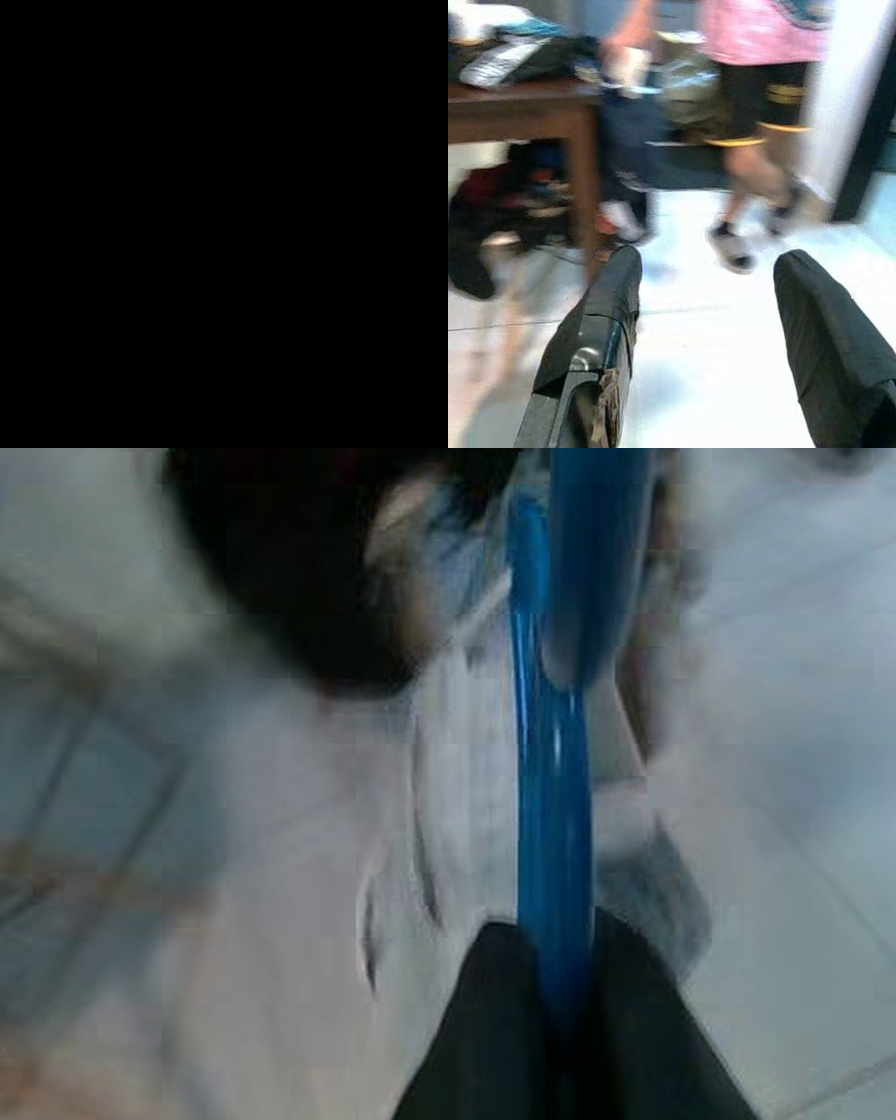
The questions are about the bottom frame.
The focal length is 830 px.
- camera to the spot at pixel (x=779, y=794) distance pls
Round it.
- around 85 centimetres
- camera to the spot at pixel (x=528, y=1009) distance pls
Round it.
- around 8 centimetres
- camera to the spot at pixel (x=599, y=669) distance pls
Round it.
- around 9 centimetres
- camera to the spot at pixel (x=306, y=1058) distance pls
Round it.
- around 82 centimetres
